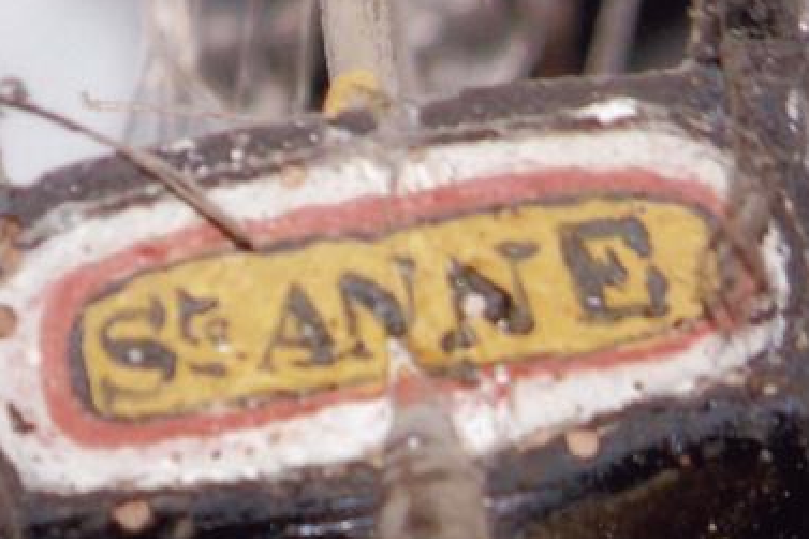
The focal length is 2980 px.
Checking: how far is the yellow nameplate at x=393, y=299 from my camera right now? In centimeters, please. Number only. 13.0
